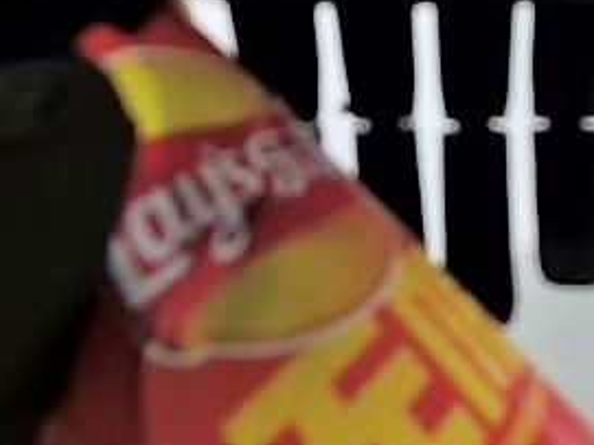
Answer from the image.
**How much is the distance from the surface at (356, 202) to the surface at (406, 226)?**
3.2 centimeters

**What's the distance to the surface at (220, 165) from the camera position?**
8.7 centimeters

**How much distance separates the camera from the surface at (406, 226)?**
12.0 centimeters

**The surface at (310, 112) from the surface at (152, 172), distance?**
4.2 centimeters

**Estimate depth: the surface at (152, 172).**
8.5 centimeters

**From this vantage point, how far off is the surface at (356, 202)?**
9.0 centimeters

